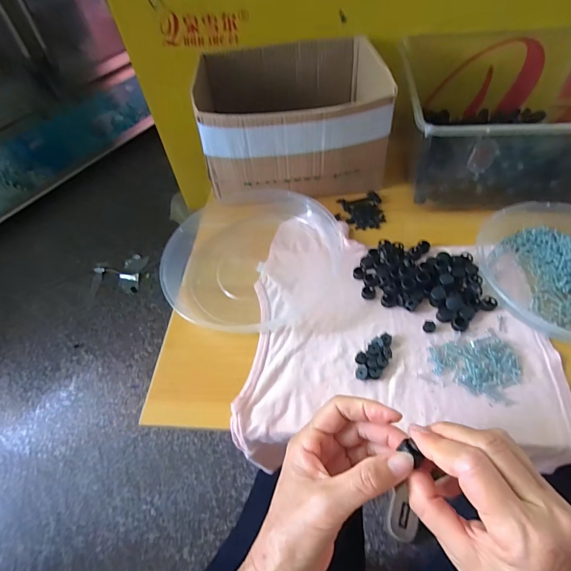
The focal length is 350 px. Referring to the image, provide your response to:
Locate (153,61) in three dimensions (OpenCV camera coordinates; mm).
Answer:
(-241, -406, 631)

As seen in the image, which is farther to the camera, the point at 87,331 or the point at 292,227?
the point at 87,331

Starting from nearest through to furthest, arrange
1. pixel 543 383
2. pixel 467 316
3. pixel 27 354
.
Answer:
pixel 543 383, pixel 467 316, pixel 27 354

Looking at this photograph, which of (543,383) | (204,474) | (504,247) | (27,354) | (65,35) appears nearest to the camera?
(543,383)

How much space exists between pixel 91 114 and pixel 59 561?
4.752ft

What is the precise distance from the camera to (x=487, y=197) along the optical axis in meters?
0.49

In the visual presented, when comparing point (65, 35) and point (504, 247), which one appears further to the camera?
point (65, 35)

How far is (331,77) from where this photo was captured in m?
0.61

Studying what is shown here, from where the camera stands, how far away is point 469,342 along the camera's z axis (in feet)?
1.26

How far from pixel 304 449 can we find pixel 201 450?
684mm

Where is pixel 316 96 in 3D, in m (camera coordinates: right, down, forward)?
(0.057, -0.345, 0.634)

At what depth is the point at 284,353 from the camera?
39.9 cm

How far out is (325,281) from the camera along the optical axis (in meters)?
0.45

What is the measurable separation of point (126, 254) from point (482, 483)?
126.6cm

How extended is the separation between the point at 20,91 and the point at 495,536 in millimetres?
1652

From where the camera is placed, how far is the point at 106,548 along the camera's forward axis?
0.74 m

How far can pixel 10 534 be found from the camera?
2.495 ft

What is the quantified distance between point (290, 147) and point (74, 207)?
1.20 meters

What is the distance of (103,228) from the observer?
1285 mm

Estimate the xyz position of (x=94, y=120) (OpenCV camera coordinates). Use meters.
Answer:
(-0.766, -0.662, 1.397)

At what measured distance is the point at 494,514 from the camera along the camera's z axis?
18.6 cm

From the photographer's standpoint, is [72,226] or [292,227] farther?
[72,226]

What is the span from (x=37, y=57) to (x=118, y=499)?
1.36 meters
